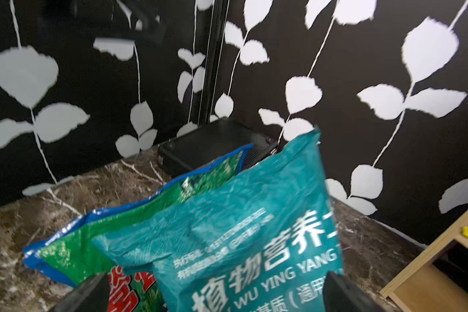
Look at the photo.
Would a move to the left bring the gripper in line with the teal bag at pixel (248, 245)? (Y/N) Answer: N
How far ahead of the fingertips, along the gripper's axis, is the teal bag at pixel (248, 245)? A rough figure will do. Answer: 5 centimeters
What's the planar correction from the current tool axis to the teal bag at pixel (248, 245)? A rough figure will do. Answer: right by 2 centimeters, down by 3 centimeters
